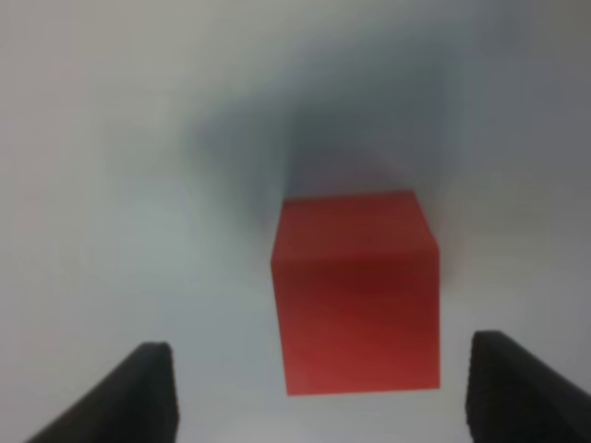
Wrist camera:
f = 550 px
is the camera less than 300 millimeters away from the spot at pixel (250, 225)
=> yes
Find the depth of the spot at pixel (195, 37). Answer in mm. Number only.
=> 150
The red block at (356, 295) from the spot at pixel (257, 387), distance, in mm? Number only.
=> 79
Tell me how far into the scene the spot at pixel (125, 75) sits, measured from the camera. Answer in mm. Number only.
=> 154
